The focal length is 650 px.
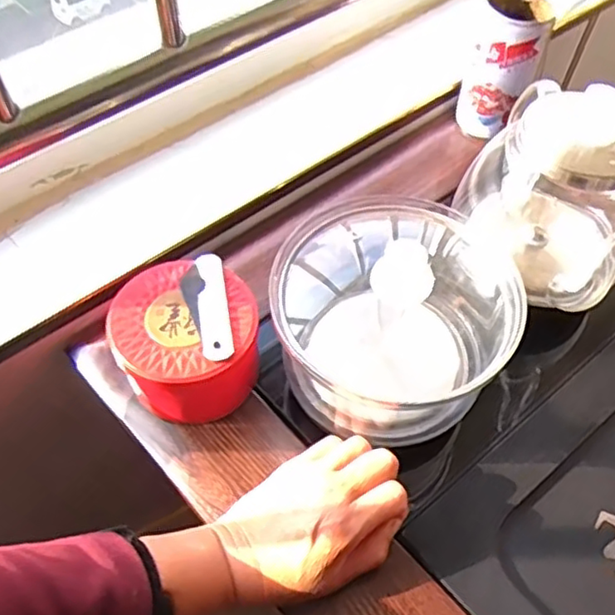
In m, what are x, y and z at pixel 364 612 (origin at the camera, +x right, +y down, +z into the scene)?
(0.037, 0.197, 0.395)

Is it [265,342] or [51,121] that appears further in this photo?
[265,342]

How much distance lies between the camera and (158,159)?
0.613 metres

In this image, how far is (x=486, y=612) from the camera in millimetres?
397

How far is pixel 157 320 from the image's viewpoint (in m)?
0.445

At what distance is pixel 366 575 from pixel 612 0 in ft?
2.428

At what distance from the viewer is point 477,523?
0.432 metres

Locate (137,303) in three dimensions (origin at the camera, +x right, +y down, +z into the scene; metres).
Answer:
(-0.117, -0.001, 0.454)

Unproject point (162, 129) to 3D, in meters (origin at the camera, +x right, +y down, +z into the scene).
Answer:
(-0.130, -0.156, 0.613)

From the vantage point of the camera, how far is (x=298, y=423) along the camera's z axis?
0.503 meters

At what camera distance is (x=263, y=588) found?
375mm

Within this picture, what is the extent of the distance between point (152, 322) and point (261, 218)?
188mm

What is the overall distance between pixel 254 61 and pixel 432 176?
0.653ft

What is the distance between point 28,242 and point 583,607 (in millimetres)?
496

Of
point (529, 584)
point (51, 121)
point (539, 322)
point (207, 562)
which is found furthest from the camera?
point (539, 322)

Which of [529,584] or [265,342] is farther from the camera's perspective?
[265,342]

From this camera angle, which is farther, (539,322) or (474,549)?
(539,322)

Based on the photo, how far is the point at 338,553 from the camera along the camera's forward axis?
375 millimetres

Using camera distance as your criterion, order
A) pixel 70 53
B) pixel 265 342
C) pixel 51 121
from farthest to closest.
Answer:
1. pixel 70 53
2. pixel 265 342
3. pixel 51 121

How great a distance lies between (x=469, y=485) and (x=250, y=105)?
413mm

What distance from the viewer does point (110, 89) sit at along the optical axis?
0.463 metres

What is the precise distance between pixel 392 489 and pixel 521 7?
18.28 inches

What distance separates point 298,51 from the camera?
66.9cm
